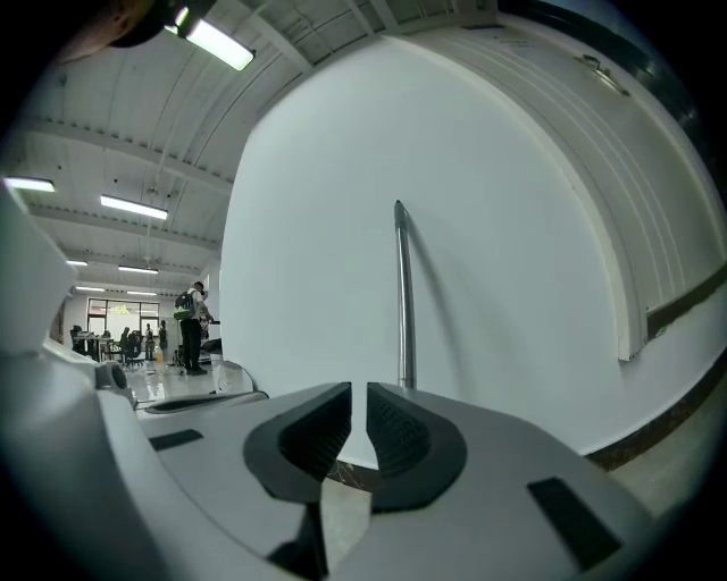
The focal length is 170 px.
Q1. camera to the spot at [225, 379] distance pls
Use millimetres. Format: JSON
A1. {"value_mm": 671}

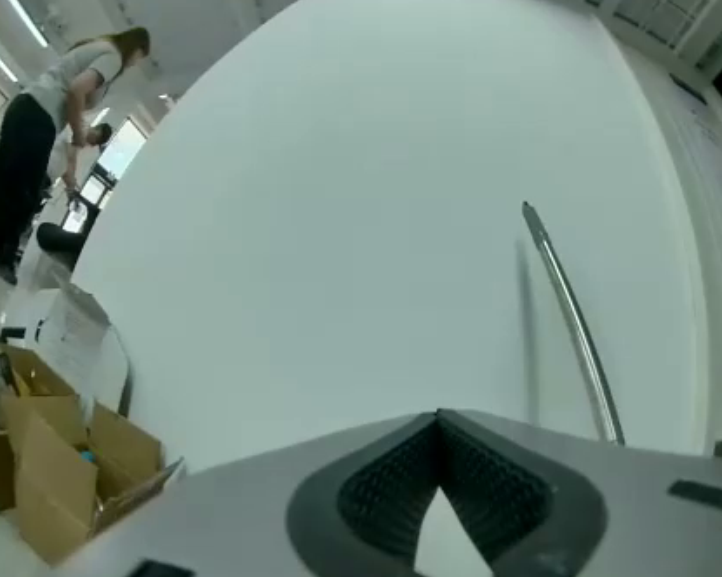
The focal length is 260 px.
Q2. camera to the spot at [668, 240] distance pls
Use millimetres. Format: JSON
A2. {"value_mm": 312}

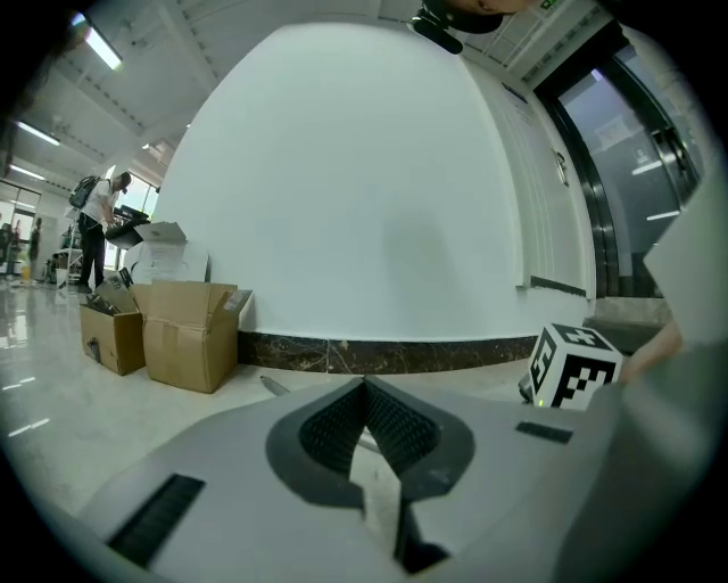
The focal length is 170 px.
Q3. camera to the spot at [441, 227] distance pls
Use millimetres. Format: JSON
A3. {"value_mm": 469}

